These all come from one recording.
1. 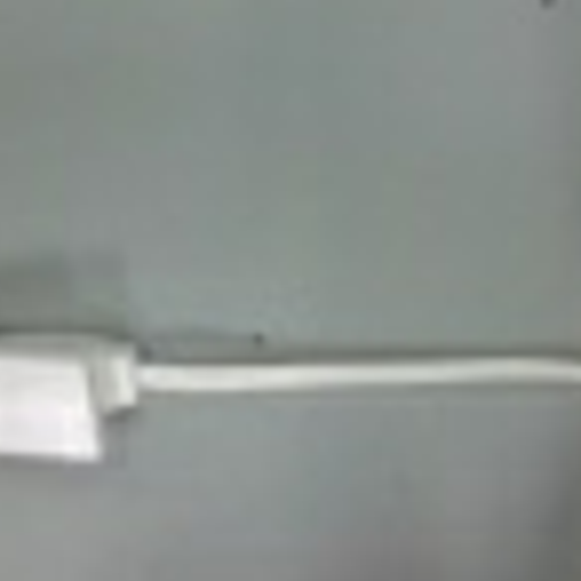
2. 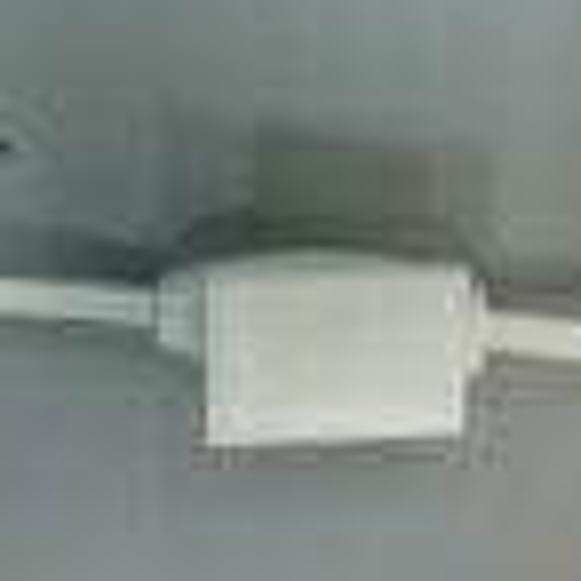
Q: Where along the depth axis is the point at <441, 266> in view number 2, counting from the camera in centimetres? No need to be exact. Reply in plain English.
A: The camera is 21 cm from the point at <441, 266> in view number 2.
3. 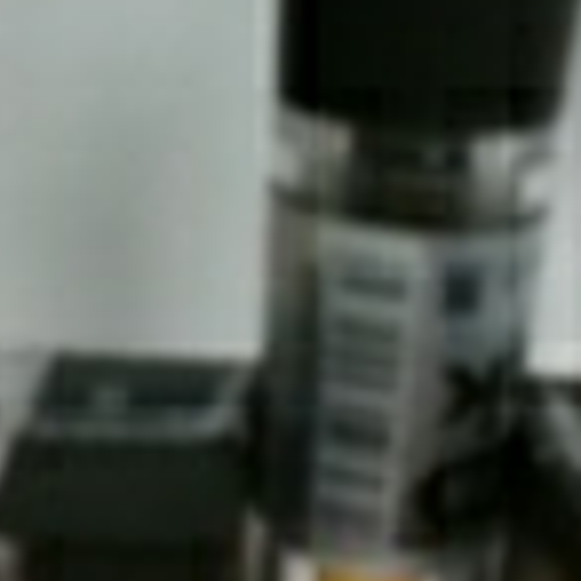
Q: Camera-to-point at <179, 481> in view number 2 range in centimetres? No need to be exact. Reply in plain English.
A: Looks like 24 cm.
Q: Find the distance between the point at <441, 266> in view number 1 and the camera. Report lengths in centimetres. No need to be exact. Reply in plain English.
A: Maybe 34 cm.
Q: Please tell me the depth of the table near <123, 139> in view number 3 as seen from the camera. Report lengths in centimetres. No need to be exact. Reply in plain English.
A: Close to 12 cm.
